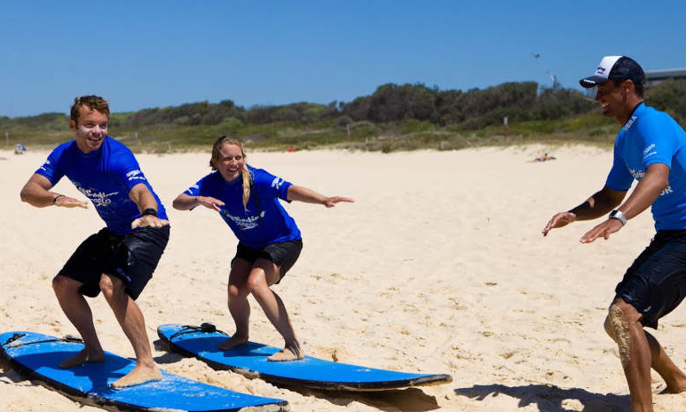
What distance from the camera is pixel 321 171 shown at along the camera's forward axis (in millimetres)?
21296

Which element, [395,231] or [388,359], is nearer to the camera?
[388,359]

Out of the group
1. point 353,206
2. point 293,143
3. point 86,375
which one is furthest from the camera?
point 293,143

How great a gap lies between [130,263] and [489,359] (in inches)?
108

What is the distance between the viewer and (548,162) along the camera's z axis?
20.6 metres

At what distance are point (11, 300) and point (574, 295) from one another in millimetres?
5581

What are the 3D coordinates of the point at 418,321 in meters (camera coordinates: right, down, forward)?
(0.68, 1.05, 6.53)

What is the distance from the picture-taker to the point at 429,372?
518 cm

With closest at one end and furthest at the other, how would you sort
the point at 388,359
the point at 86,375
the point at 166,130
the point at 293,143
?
the point at 86,375 → the point at 388,359 → the point at 293,143 → the point at 166,130

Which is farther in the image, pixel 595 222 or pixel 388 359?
pixel 595 222

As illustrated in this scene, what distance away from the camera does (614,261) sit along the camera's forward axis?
8772 mm

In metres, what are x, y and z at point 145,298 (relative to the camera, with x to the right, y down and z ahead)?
(-2.00, 0.94, 7.29)

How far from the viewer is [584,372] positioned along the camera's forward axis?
5.00 m

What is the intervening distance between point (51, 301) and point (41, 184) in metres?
3.01

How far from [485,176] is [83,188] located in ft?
48.4

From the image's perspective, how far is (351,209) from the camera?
13.5 meters

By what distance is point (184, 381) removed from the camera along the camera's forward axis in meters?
4.48

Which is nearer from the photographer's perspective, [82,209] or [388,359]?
[388,359]

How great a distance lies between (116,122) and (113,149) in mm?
72075

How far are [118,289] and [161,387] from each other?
2.10ft

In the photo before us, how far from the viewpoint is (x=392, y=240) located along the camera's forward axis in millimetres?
10564

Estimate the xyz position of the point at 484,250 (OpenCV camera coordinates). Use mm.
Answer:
(1876, 596, 9574)

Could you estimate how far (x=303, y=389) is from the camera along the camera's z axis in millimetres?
4718
